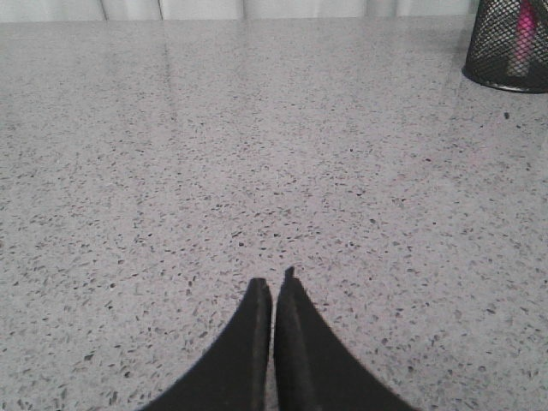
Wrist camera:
Say which is more distant from the camera: the spot at pixel (282, 134) or the spot at pixel (129, 90). -> the spot at pixel (129, 90)
Say which is more distant from the camera: the spot at pixel (348, 128) or the spot at pixel (469, 360). -> the spot at pixel (348, 128)
Say which is more distant from the camera: the spot at pixel (309, 393) or the spot at pixel (462, 110). -> the spot at pixel (462, 110)
How far is the spot at pixel (248, 235) from where the picture was taken? -> approx. 0.204 meters
